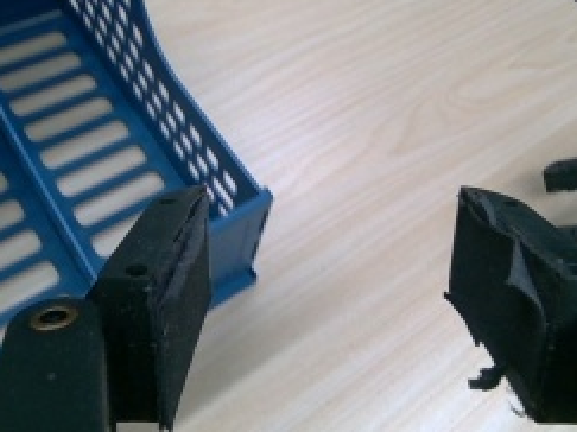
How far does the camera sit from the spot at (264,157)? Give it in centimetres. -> I'd estimate 35.9 cm.
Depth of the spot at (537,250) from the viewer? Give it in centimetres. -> Approximately 8.0 cm.
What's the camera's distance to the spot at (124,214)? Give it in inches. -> It's 12.6 in away.
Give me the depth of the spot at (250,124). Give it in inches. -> 14.6 in.
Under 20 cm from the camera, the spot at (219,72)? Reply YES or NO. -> NO
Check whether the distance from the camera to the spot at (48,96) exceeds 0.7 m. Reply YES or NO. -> NO
